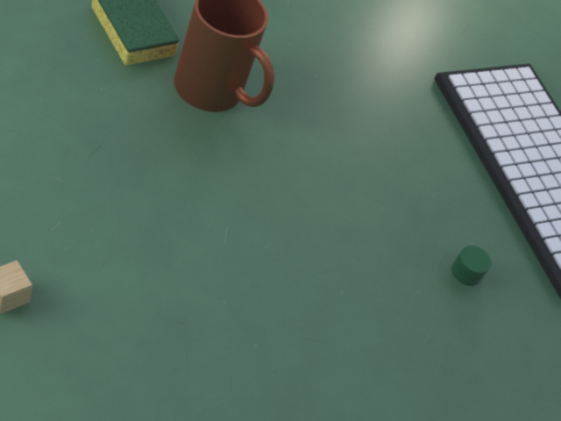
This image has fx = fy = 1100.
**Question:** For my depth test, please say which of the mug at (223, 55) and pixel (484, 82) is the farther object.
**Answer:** pixel (484, 82)

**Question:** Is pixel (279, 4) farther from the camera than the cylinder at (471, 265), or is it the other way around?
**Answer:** pixel (279, 4)

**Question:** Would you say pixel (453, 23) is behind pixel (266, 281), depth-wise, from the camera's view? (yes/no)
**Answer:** yes

